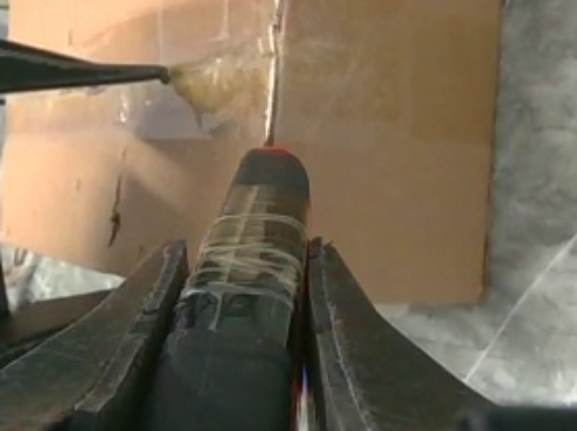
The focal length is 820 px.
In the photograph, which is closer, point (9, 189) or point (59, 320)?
point (59, 320)

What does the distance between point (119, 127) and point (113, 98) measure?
0.016 m

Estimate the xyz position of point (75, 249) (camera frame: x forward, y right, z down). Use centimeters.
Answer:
(36.8, -9.6, 1.5)

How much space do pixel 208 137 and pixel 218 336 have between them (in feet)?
0.550

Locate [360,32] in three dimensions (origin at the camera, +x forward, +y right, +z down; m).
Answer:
(0.263, 0.023, -0.060)

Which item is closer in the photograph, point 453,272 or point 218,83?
point 218,83

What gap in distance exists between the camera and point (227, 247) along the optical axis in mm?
138

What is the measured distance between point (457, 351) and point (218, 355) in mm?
221

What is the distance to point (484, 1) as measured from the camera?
29.8 centimetres

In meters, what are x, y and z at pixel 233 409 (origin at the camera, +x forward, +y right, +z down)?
(0.106, -0.007, 0.025)

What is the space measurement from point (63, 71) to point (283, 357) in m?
0.193

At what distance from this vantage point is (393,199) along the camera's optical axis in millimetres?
279

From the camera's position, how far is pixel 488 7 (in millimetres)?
299

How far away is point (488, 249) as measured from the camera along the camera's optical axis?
0.310 metres

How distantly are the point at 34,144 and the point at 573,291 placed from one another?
0.901ft

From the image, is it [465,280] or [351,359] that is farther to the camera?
[465,280]

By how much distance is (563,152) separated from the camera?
0.284 metres

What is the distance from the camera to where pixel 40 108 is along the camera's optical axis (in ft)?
1.353

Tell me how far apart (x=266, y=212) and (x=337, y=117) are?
4.83 inches

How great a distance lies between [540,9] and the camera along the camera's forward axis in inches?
11.50

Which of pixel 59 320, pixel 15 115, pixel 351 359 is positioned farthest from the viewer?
pixel 15 115

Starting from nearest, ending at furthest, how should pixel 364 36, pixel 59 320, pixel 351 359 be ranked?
pixel 351 359, pixel 364 36, pixel 59 320

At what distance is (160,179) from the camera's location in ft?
1.004
